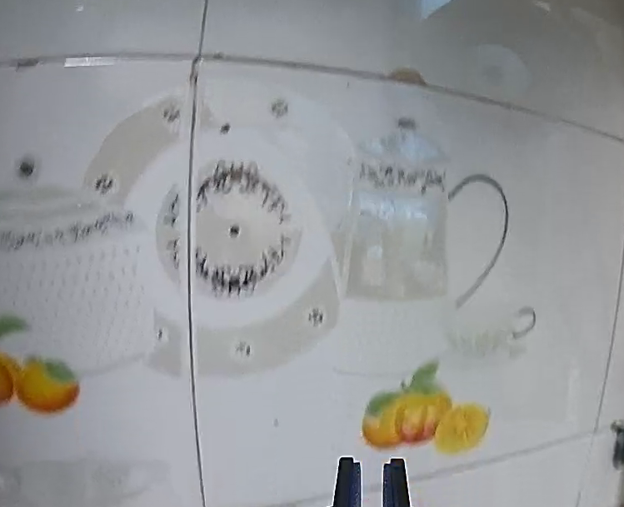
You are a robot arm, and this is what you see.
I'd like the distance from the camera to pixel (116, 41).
approx. 8.8 inches

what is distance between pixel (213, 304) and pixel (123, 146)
approx. 3.6 inches

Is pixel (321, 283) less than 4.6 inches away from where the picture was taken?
no

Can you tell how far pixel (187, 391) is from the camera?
approx. 10.0 inches

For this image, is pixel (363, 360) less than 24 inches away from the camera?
yes

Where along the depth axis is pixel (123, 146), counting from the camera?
approx. 9.1 inches

